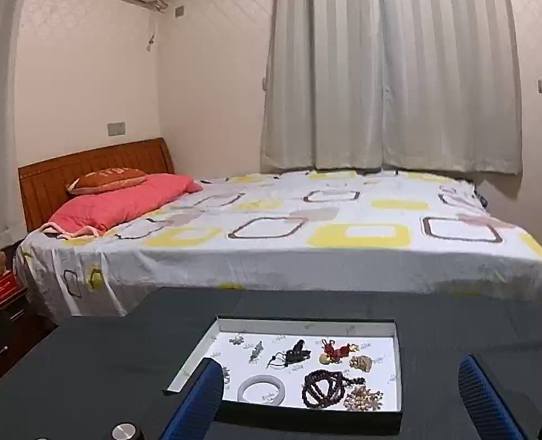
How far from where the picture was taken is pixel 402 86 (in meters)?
1.792

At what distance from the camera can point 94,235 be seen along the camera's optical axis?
4.144 feet

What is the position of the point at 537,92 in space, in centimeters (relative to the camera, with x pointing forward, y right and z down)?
(154.0, 160.3, -91.0)

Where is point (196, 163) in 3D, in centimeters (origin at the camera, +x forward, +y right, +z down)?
(250.0, -56.9, -43.2)

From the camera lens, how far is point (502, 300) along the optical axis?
22.67 inches

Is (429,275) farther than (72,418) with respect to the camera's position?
Yes

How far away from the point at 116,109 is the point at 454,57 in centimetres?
218.0

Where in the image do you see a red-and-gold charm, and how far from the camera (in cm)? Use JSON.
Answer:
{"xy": [334, 350], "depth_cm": 49.8}

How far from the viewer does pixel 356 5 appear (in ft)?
5.837

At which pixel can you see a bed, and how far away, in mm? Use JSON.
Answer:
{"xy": [282, 233], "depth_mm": 944}

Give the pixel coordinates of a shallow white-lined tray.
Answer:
(392, 344)

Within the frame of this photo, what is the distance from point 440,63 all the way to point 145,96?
2045 millimetres

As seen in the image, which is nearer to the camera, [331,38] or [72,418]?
[72,418]

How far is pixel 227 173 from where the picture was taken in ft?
7.976

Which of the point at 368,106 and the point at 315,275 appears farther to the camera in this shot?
the point at 368,106

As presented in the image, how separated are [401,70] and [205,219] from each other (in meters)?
1.432

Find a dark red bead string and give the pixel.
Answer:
(326, 388)

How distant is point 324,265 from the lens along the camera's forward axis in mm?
766

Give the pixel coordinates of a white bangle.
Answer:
[261,389]

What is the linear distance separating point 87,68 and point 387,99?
191.0 centimetres

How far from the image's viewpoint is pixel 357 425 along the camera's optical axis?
13.09 inches

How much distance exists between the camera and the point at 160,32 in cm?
234.1
